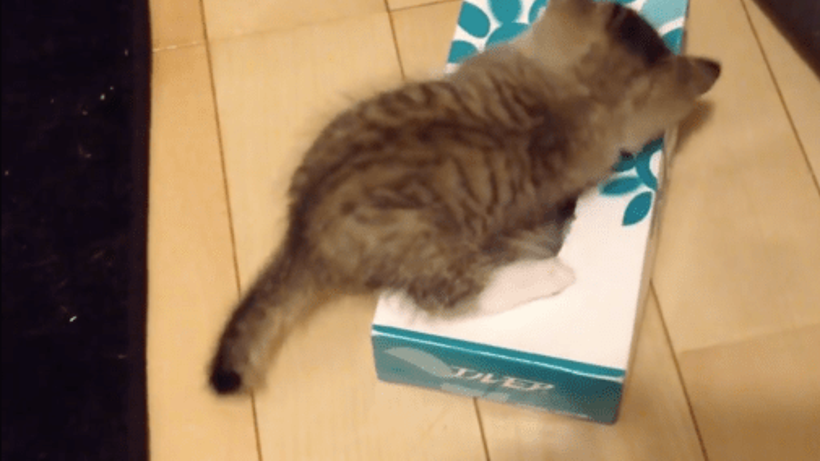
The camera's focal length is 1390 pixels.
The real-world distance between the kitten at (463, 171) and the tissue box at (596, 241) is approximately 8cm.
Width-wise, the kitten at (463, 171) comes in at 10cm.
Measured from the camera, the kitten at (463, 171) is 64cm away.
